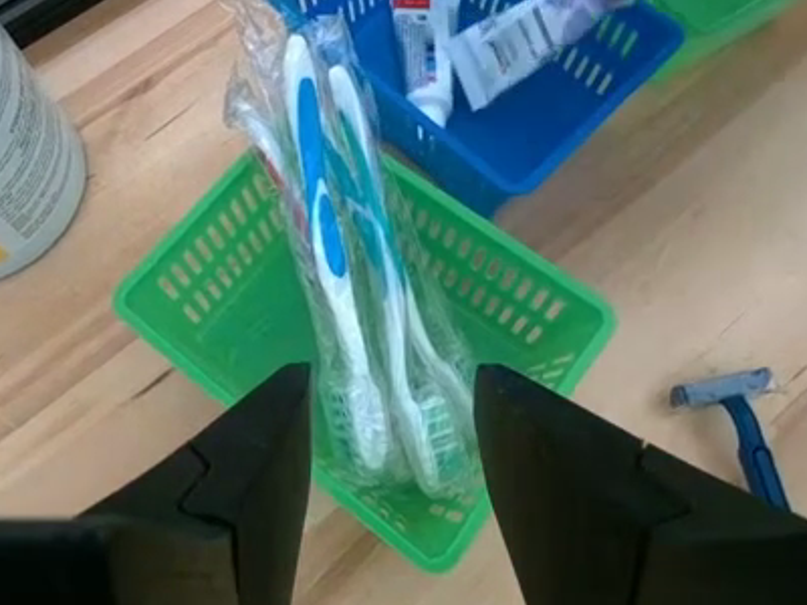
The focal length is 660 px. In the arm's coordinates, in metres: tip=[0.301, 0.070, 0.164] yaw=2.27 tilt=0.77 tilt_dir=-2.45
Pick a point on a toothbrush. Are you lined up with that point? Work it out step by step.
Toothbrush: at (358, 410)
Where the gripper would land, going straight down: (367, 492)
Offset right in the image ~ -0.003 m
Offset up in the image ~ 0.027 m
Image right, in the arm's axes = (cos(yaw), sin(yaw)) = (cos(2.27), sin(2.27)) = (-0.644, 0.765)
Image up, in the arm's axes = (-sin(yaw), cos(yaw)) = (-0.765, -0.644)
Move = offset right * image right + offset up * image up = -0.003 * (-0.644, 0.765) + 0.027 * (-0.765, -0.644) = (-0.019, -0.020) m
Target = tip + move = (0.301, 0.070) + (-0.019, -0.020) = (0.282, 0.050) m
Length of the move = sqrt((-0.019)**2 + (-0.020)**2) = 0.028 m
Lined up (within 0.02 m)? 0.028 >= 0.02, so no
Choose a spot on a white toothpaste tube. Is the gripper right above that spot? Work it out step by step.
White toothpaste tube: at (424, 15)
Where the gripper would land, going straight down: (367, 492)
Offset right in the image ~ 0.035 m
Offset up in the image ~ 0.239 m
Image right, in the arm's axes = (cos(yaw), sin(yaw)) = (cos(2.27), sin(2.27)) = (-0.644, 0.765)
Image up, in the arm's axes = (-sin(yaw), cos(yaw)) = (-0.765, -0.644)
Move = offset right * image right + offset up * image up = 0.035 * (-0.644, 0.765) + 0.239 * (-0.765, -0.644) = (-0.205, -0.127) m
Target = tip + move = (0.301, 0.070) + (-0.205, -0.127) = (0.096, -0.057) m
Length of the move = sqrt((-0.205)**2 + (-0.127)**2) = 0.241 m
Lined up (within 0.02 m)? 0.241 >= 0.02, so no
